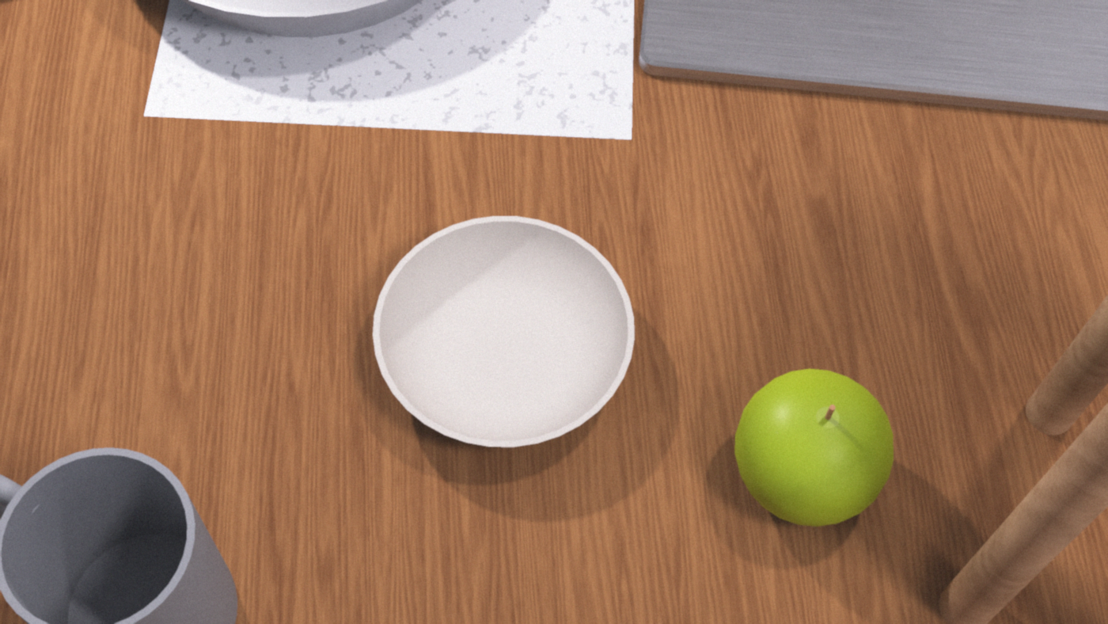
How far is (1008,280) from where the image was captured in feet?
2.345

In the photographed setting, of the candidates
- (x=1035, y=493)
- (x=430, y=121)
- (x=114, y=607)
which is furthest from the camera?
(x=430, y=121)

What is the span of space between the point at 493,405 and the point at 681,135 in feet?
0.617

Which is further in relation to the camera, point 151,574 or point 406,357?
point 406,357

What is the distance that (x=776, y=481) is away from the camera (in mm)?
608

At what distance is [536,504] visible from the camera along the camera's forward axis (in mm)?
651

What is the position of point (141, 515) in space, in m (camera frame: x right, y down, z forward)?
(-0.179, 0.088, 0.614)

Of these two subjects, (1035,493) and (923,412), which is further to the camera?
(923,412)

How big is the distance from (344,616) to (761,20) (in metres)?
0.390

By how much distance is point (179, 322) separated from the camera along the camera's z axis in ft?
2.267

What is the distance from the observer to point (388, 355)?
661 millimetres

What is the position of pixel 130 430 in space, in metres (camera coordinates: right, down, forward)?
(-0.199, 0.055, 0.663)

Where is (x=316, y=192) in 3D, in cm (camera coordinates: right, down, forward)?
(-12.2, -6.2, 72.9)

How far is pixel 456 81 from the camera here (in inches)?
30.14

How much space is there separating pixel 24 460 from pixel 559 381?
25.1 centimetres

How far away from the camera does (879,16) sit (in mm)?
780

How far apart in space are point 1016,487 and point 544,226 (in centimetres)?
25.5

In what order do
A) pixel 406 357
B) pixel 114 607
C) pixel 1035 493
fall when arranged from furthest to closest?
pixel 406 357, pixel 114 607, pixel 1035 493

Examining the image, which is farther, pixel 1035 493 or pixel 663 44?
pixel 663 44

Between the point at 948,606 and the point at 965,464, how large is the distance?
0.249 feet

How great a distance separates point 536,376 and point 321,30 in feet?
0.765

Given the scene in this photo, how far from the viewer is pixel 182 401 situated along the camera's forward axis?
67.1 centimetres

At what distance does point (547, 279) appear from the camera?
2.291 feet
